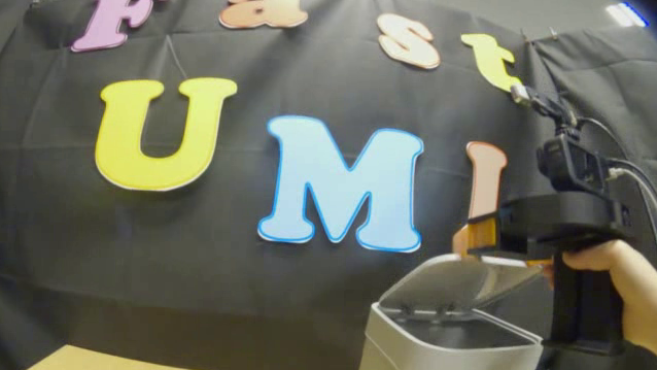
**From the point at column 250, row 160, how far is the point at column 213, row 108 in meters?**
around 0.164m

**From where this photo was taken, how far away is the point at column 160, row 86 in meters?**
around 0.679m

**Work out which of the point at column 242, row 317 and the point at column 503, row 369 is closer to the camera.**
the point at column 503, row 369

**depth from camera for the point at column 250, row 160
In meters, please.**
around 0.706m

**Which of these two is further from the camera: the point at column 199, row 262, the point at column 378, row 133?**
the point at column 378, row 133

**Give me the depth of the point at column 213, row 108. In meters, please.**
around 0.706m

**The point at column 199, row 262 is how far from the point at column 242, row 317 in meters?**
around 0.170m

